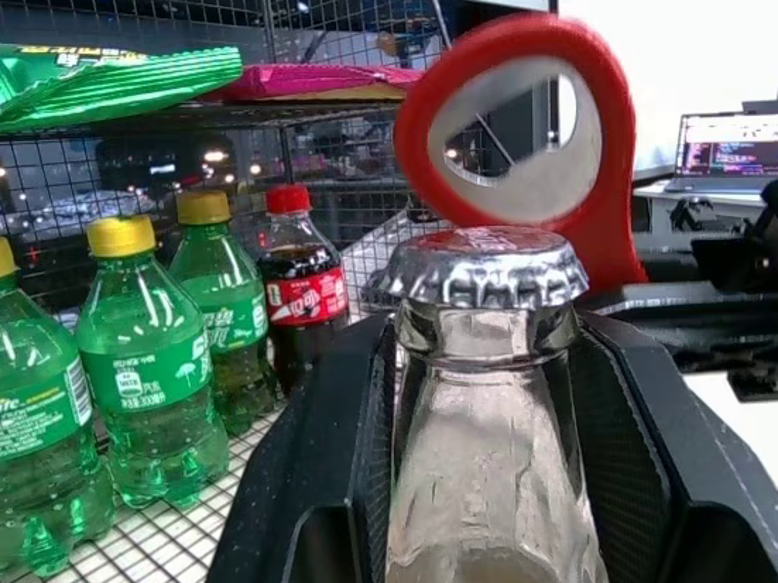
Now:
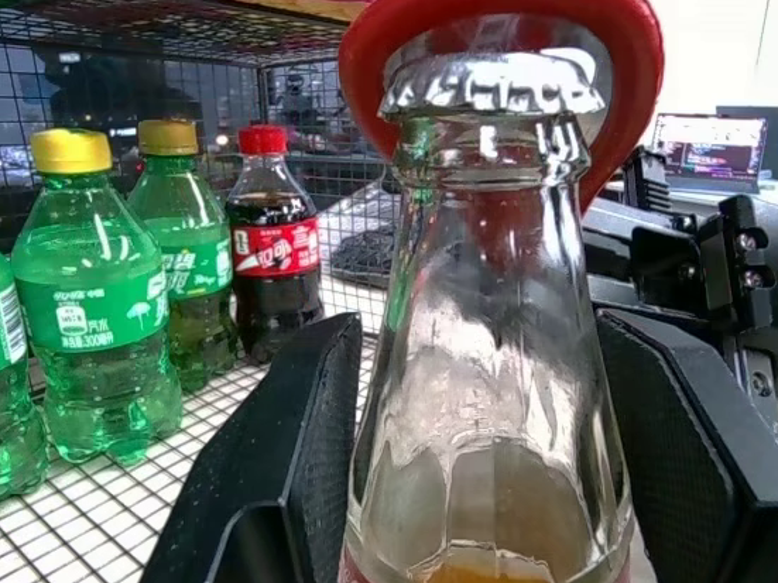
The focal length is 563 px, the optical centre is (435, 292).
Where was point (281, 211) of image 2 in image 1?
[308, 262]
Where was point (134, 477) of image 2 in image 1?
[190, 520]
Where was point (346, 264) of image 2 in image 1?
[375, 298]
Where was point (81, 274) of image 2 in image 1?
[134, 343]
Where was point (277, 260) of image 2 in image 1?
[307, 309]
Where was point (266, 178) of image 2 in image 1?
[293, 233]
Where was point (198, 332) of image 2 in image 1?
[240, 380]
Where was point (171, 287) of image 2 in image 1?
[213, 342]
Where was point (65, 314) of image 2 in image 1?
[123, 379]
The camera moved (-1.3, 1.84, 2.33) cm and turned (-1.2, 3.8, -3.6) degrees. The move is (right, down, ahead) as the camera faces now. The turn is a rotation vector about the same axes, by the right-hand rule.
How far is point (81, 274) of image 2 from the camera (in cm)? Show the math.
Same point in image 1: (134, 343)
Lens distortion: small
With the camera's turn undone = (134, 343) rotated by (1.2, -3.8, 3.6) degrees = (82, 312)
Disparity in y = 312 - 274 = 38 px
Pixels from centre = 312 - 292 = 20 px
Depth = (focal length · move down - pixels from centre · move ahead) / disparity = (563 · 1.84 - 20 · 2.33) / 38 = (1035.92 - 46.6) / 38 = 989.32 / 38 = 26.0 cm
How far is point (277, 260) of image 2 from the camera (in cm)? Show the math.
Same point in image 1: (307, 309)
Lens distortion: small
With the camera's turn undone = (307, 309) rotated by (1.2, -3.8, 3.6) degrees = (267, 288)
Disparity in y = 288 - 260 = 28 px
Pixels from centre = 288 - 292 = -4 px
Depth = (focal length · move down - pixels from centre · move ahead) / disparity = (563 · 1.84 - (-4) · 2.33) / 28 = (1035.92 - (-9.32)) / 28 = 1045.24 / 28 = 37.3 cm
